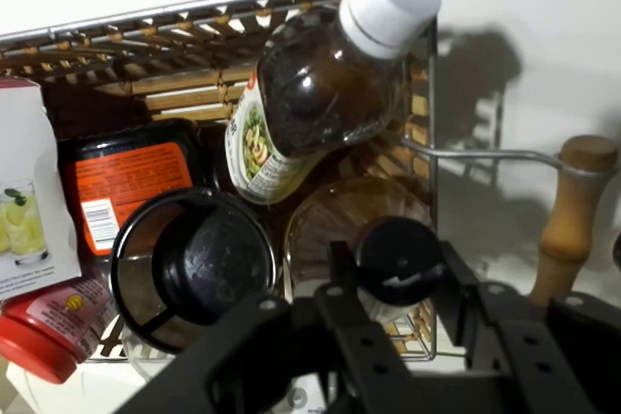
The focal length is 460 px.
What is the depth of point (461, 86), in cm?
29.5
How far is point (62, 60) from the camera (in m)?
0.270
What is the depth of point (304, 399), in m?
0.407
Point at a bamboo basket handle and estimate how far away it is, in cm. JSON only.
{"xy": [574, 231], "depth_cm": 19.8}
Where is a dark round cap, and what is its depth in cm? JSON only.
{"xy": [402, 261], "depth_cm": 15.3}
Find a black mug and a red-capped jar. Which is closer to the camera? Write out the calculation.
Black mug: pixel (194, 268), depth ≈ 25.4 cm
Red-capped jar: pixel (51, 330), depth ≈ 29.1 cm
Depths: 25.4 < 29.1
Closer: black mug
